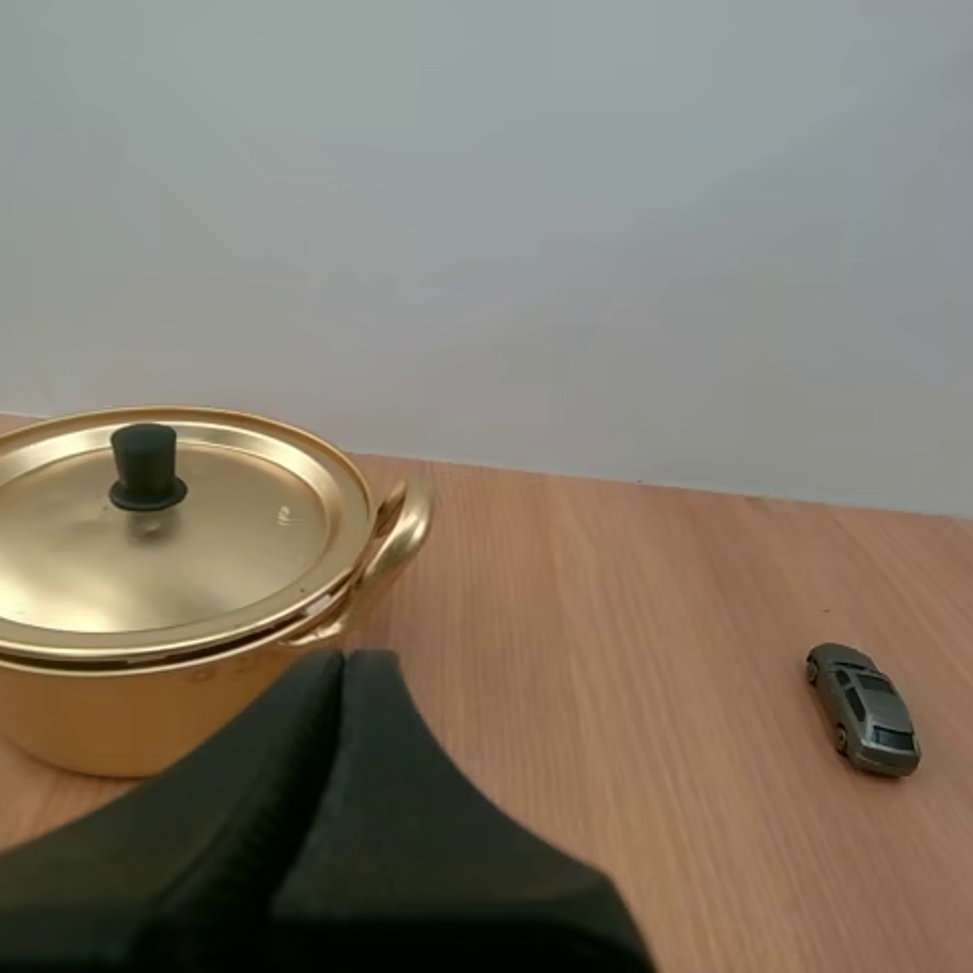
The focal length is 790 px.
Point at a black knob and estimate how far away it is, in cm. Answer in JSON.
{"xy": [146, 467], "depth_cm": 27.4}
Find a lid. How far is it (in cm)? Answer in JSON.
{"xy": [17, 550], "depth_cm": 26.1}
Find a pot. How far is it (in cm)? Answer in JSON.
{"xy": [106, 718], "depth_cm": 24.4}
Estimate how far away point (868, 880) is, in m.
0.26
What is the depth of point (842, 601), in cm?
40.9
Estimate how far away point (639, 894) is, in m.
0.25
